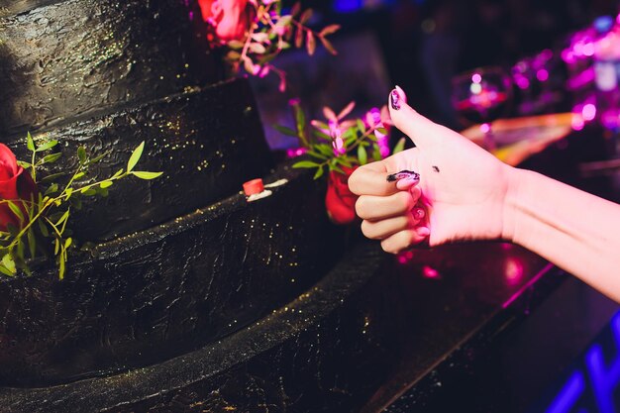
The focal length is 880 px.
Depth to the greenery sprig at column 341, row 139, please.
28.8 in

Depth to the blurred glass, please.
40.8 in

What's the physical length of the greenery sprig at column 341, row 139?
4.2 in

